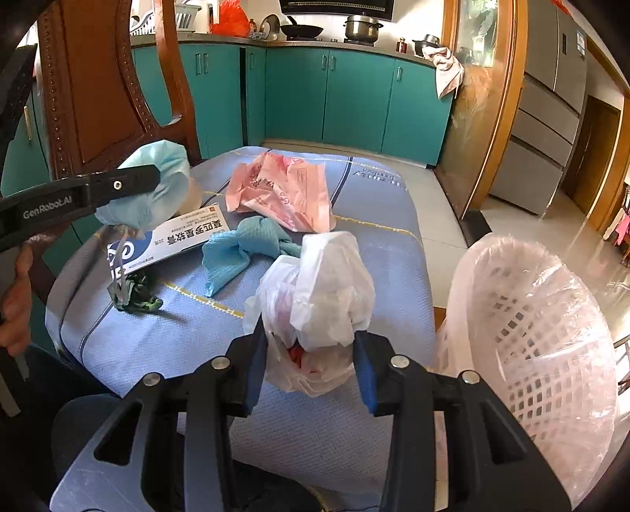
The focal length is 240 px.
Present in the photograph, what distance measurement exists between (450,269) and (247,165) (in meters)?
0.876

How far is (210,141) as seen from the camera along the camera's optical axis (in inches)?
39.19

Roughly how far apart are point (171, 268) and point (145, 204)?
0.105m

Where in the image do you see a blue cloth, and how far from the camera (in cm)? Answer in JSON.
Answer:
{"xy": [243, 244], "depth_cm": 20.6}

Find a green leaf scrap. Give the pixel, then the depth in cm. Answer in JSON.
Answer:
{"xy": [137, 295], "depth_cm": 17.6}

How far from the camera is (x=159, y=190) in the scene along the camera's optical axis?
0.444ft

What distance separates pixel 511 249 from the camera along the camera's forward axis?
0.613ft

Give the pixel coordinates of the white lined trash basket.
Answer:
(543,334)

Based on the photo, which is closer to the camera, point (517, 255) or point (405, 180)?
point (517, 255)

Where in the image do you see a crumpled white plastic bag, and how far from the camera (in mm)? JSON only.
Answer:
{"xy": [319, 299], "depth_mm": 98}

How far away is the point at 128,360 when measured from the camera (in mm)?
141

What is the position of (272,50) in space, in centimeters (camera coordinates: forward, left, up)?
(115.3, 26.6, 135.6)

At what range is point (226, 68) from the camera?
2.870 ft

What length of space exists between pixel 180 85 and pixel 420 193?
4.264 feet

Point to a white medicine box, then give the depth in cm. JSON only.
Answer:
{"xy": [177, 240], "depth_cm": 20.9}

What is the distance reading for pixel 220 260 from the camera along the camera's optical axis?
20.8 centimetres

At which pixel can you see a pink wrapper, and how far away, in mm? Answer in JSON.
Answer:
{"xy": [284, 189], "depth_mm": 243}

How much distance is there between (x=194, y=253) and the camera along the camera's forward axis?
0.232 meters

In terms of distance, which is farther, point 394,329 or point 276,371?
point 394,329

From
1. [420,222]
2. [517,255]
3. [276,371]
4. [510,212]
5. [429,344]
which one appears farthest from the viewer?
[510,212]

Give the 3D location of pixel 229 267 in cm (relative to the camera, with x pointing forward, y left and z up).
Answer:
(21.0, 7.5, -1.0)

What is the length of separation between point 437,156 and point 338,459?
1.812 metres

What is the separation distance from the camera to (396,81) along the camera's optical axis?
1.171 meters
